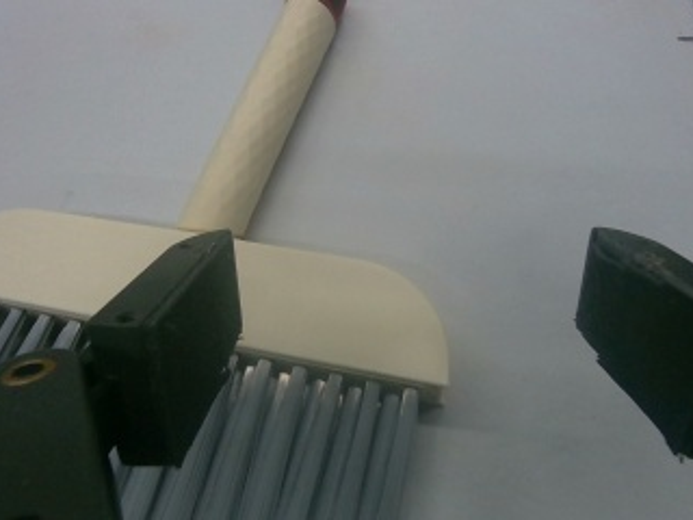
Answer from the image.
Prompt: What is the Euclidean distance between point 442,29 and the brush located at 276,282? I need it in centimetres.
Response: 14.5 centimetres

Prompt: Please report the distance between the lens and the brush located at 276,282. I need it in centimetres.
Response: 14.6 centimetres

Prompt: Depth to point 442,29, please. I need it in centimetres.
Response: 21.1 centimetres

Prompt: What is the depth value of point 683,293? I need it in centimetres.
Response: 6.7 centimetres

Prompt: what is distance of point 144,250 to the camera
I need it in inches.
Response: 6.1 inches

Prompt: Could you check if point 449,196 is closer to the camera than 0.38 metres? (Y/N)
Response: Y

